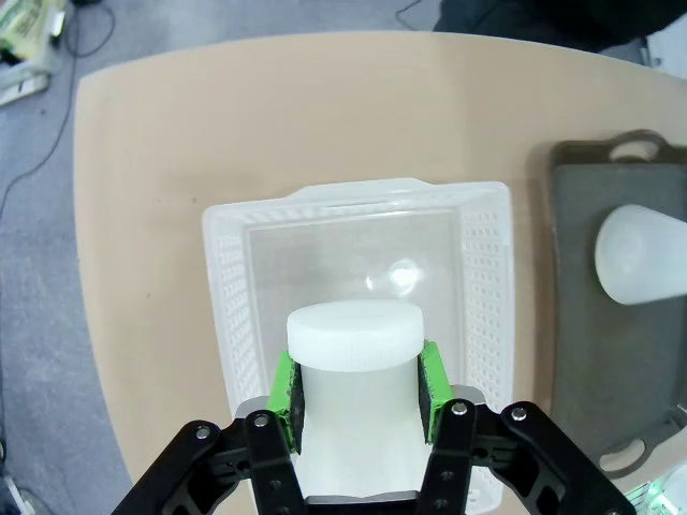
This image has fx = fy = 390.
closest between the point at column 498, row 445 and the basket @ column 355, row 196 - the point at column 498, row 445
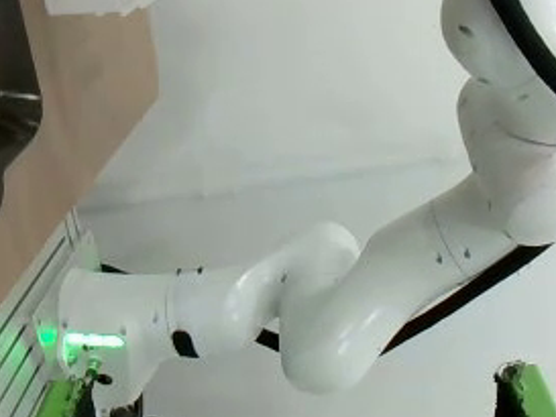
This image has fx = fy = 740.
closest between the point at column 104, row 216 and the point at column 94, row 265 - the point at column 94, row 265
